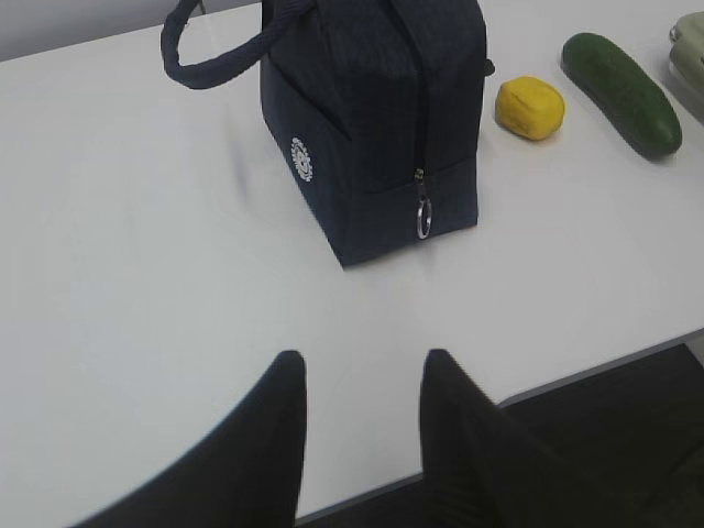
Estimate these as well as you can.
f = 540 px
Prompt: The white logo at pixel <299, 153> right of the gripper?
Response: no

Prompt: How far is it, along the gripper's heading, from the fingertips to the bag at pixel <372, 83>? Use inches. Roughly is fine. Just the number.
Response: 10

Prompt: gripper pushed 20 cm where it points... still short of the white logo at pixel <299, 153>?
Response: yes

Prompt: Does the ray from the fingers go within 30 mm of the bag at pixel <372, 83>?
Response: no

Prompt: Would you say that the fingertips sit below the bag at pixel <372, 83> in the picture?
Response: yes

